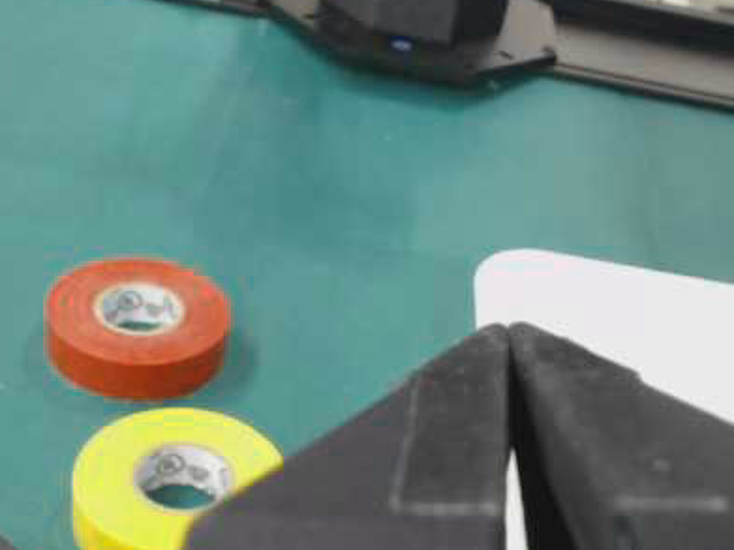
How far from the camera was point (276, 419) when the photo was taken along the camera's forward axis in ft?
1.596

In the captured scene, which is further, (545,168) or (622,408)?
(545,168)

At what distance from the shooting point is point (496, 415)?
0.114 m

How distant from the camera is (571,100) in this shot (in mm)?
813

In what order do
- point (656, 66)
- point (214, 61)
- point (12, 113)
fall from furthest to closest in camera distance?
point (656, 66) → point (214, 61) → point (12, 113)

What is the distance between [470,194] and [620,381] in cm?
55.7

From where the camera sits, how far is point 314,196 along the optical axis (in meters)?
0.643

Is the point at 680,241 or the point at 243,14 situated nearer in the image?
the point at 680,241

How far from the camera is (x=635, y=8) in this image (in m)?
0.964

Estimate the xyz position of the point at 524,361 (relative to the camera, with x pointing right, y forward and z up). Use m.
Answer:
(0.018, 0.136, -0.010)

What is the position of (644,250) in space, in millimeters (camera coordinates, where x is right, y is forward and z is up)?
(151, 658, 13)

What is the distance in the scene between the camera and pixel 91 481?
41.4cm

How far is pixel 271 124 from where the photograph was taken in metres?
0.704

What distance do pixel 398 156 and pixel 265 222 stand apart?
0.118 meters

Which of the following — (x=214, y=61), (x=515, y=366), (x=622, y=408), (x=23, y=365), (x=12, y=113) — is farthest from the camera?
(x=214, y=61)

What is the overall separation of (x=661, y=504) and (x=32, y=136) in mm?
595

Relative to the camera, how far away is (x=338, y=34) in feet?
2.607

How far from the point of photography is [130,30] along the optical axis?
776mm

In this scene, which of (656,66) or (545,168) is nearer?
(545,168)

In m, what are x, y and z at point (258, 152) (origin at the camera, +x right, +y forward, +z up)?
(-0.059, 0.672, 0.067)

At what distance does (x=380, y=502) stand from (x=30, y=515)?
1.177 feet

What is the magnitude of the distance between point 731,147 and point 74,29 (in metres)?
0.426
